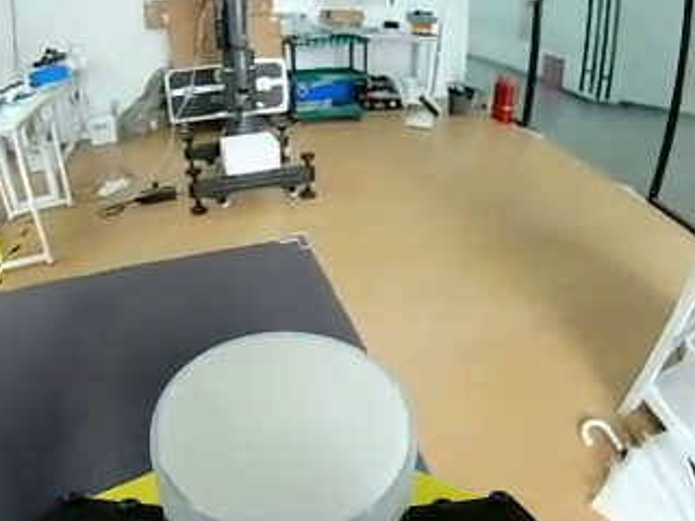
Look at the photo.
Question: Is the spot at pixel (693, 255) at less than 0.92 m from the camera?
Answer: nope

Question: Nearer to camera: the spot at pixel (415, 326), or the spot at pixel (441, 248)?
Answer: spot at pixel (415, 326)

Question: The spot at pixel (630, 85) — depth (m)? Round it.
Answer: 2.7

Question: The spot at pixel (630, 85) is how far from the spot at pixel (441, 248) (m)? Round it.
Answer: 2.2

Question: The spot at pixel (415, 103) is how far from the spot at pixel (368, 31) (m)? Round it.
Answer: 0.8

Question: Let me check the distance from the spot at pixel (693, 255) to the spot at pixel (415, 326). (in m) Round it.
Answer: 2.0

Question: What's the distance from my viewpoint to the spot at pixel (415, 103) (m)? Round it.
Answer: 4.1

